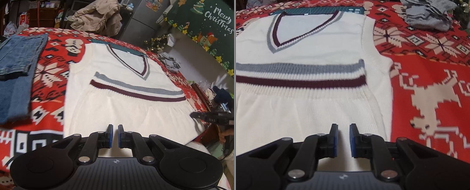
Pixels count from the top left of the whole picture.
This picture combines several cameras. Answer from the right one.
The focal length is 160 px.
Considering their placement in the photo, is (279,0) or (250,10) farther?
(279,0)

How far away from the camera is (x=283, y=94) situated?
20.2 cm

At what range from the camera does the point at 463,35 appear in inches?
13.37

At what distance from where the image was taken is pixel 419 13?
33.5cm

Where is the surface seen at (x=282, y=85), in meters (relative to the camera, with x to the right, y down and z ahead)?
(-0.100, -0.013, 0.210)

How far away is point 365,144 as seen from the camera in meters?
0.10

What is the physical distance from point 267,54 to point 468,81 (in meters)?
0.39

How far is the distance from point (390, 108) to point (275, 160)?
15.7 centimetres

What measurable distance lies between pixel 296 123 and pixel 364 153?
0.11m

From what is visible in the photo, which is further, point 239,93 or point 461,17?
point 461,17

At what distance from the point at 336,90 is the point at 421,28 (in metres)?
0.29

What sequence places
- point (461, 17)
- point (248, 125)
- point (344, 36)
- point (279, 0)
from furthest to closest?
1. point (279, 0)
2. point (461, 17)
3. point (344, 36)
4. point (248, 125)

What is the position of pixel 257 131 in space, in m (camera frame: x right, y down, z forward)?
(-0.118, 0.046, 0.168)

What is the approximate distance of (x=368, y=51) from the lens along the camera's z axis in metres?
0.27

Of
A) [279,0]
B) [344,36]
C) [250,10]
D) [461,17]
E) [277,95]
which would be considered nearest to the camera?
[277,95]

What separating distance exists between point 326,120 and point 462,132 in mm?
179

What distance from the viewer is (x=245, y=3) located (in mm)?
1602

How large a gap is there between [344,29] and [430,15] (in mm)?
227

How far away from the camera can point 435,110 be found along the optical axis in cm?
19.5

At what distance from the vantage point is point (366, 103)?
19.3 cm

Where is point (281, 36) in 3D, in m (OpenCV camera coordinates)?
(-0.159, -0.132, 0.313)

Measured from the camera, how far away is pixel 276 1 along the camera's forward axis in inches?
64.09
